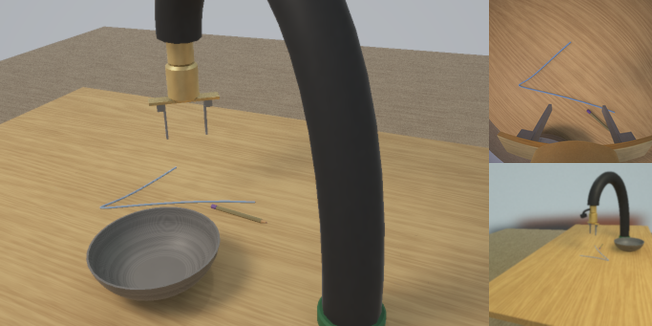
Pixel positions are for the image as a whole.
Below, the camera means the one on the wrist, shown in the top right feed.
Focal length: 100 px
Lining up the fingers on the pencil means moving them 6 centimetres to the right and 10 centimetres down.
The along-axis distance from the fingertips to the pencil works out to 11 centimetres.
